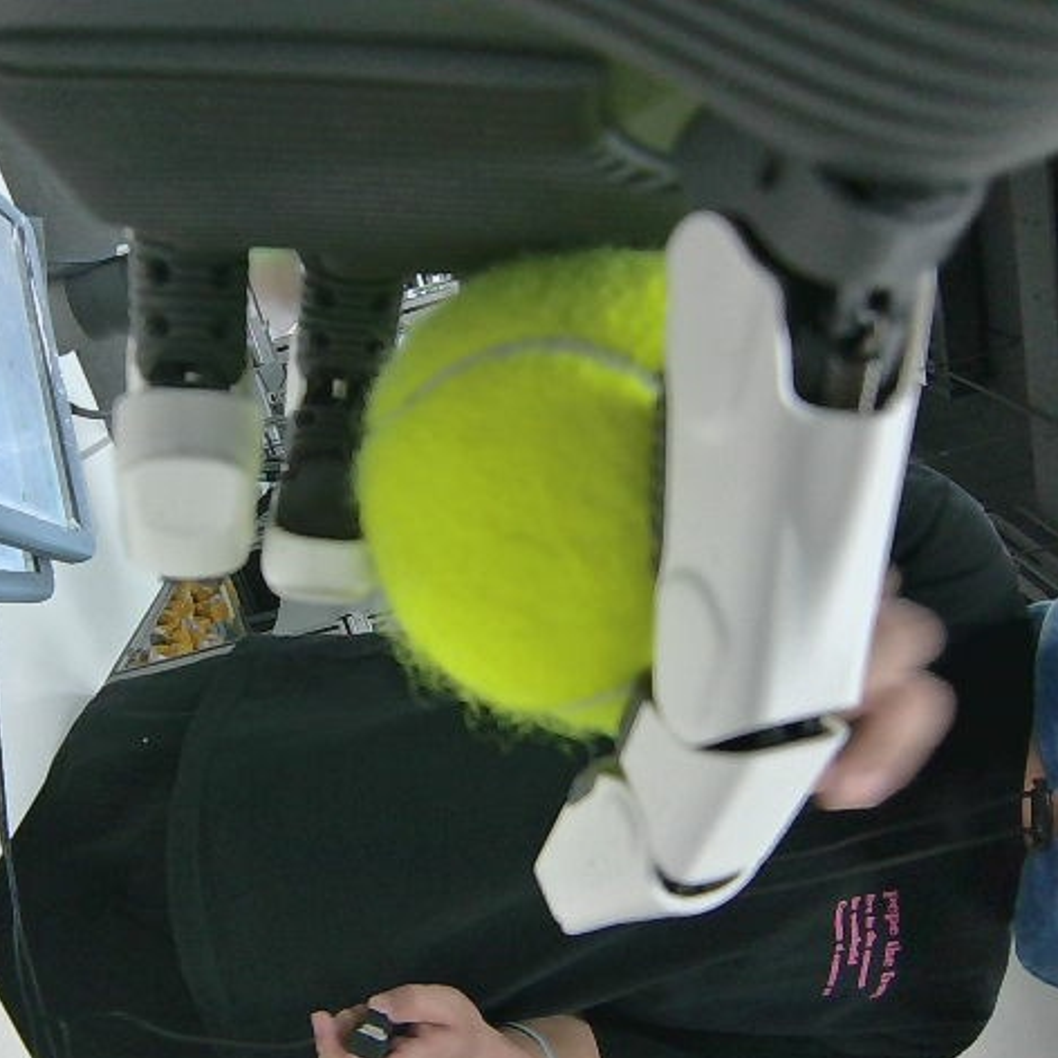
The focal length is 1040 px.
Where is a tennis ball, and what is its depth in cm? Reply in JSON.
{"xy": [505, 469], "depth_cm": 10.6}
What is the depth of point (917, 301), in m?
0.072
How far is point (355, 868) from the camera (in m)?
0.813
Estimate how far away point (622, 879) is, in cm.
11.2
